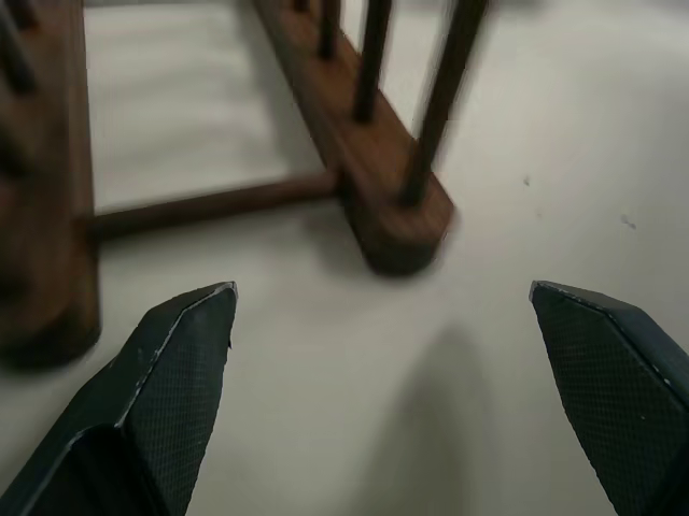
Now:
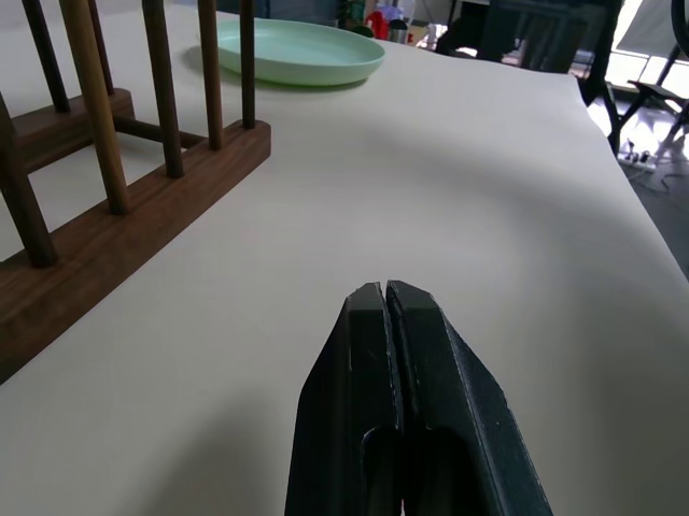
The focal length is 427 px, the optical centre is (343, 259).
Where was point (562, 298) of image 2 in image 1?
[653, 89]
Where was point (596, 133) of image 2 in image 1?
out of view
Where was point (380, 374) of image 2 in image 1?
on the gripper
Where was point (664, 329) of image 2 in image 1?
out of view
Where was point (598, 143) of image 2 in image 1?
out of view
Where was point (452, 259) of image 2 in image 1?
[556, 44]
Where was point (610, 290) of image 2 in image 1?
out of view
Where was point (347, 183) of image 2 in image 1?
out of view
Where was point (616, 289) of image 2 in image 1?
out of view
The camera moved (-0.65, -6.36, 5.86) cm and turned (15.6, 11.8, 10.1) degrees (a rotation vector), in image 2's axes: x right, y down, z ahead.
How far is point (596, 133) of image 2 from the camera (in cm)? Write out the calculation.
Match in image 1: out of view, so can't triangulate
Depth by eye ≈ 41.6 cm
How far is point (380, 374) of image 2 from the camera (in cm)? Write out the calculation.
Match in image 1: it moves with the camera, so can't triangulate
Depth by eye ≈ 6.6 cm
